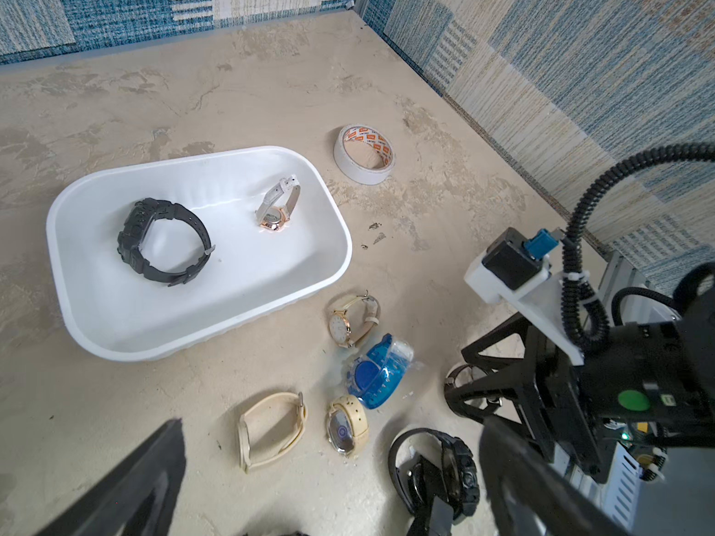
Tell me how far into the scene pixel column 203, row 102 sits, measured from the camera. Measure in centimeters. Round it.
about 40 centimeters
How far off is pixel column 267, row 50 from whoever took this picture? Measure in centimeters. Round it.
about 49 centimeters
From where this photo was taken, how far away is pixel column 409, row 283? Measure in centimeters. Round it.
about 40 centimeters
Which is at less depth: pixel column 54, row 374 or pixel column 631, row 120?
pixel column 54, row 374
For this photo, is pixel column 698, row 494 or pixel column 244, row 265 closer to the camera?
pixel column 244, row 265
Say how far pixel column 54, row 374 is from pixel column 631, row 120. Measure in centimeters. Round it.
about 77 centimeters
